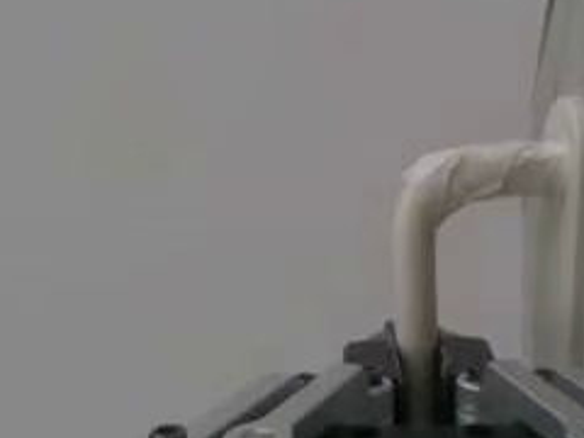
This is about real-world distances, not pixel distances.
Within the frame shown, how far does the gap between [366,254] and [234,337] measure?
99mm

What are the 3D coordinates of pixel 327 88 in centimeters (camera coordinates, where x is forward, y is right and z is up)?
(53.0, 2.4, 8.7)

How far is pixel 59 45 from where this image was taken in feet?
1.75

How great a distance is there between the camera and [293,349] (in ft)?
1.71

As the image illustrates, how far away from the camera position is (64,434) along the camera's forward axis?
523 mm

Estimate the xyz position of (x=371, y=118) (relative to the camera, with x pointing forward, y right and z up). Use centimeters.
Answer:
(52.8, 5.3, 6.7)

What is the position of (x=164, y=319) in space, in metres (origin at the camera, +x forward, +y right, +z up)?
(0.521, -0.079, -0.063)

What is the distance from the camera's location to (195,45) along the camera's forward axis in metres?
0.53

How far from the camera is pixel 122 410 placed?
521 mm

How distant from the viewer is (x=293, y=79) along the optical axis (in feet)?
1.74

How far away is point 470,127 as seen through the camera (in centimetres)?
52.6

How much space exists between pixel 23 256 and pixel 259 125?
17.1 centimetres

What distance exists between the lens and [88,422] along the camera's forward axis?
522mm

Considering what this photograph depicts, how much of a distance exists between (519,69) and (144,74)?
9.82 inches

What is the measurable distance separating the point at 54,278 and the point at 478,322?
275 mm

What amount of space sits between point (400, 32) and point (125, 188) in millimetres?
208

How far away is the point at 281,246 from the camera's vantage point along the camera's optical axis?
0.53 m

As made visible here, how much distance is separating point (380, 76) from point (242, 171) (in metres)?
0.11
